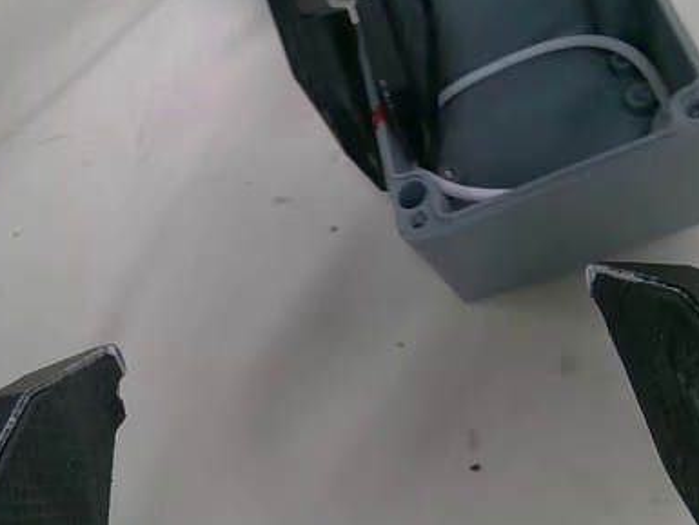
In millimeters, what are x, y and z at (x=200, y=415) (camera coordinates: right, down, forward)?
(-43, 44, 200)

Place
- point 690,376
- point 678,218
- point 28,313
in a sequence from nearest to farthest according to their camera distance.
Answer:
point 690,376, point 678,218, point 28,313

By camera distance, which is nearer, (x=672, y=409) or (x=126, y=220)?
(x=672, y=409)

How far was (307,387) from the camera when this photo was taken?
196 mm

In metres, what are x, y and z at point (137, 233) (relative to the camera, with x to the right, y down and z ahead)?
(-0.073, -0.010, 0.240)

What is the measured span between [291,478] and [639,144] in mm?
115

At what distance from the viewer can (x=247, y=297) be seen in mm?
216

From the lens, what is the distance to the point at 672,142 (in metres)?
0.14

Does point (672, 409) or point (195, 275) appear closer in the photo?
point (672, 409)

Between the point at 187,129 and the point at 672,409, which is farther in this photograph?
the point at 187,129

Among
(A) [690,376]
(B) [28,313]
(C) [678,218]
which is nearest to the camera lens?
(A) [690,376]

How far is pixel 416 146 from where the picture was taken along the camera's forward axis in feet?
0.59

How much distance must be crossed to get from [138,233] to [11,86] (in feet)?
0.38

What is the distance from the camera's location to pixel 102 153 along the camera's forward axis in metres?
0.27

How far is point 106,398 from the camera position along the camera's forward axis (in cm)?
9.8

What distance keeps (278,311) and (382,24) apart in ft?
0.28

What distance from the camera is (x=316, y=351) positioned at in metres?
0.20

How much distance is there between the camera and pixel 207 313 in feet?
0.71

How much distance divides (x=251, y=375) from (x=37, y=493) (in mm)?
130

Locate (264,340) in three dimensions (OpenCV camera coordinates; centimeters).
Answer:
(-2.5, 2.3, 20.7)

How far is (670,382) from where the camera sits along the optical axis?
0.283 feet

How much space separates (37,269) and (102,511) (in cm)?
17.7

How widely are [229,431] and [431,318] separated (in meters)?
0.06
